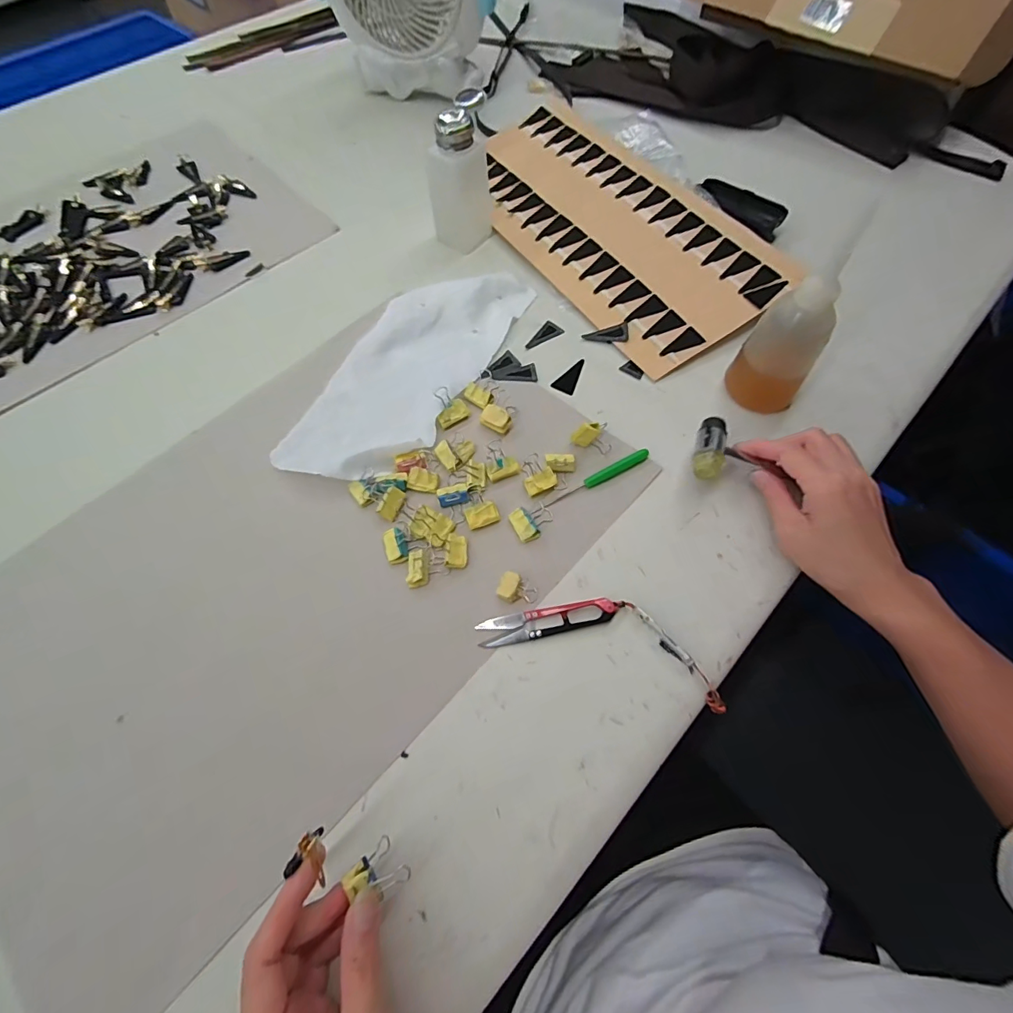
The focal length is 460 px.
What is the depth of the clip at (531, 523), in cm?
39.7
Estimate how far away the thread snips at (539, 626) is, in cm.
35.9
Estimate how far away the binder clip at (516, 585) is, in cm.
37.0
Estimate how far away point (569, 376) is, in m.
0.477
